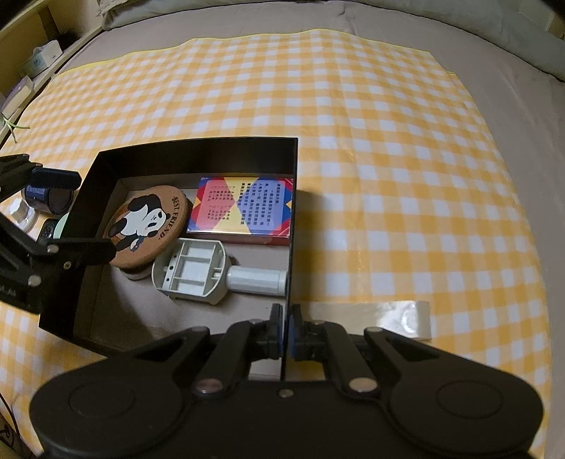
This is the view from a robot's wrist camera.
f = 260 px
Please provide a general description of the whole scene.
A black box holding several items, including a round brown object with a cartoon face, a colourful box and a white plastic utensil, rests on a yellow and white checked cloth. The cloth covers part of a grey cushioned surface, and black gripper parts are visible at the bottom of the view. Some small objects lie to the left of the box.
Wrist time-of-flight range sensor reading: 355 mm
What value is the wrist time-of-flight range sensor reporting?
The wrist time-of-flight range sensor is reporting 355 mm.
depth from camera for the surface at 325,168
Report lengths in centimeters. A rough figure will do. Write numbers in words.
Twenty-six centimetres
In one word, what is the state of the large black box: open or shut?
Open
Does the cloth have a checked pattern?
Yes, it does.
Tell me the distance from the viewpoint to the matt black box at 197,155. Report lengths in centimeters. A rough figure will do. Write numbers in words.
Twenty-one centimetres
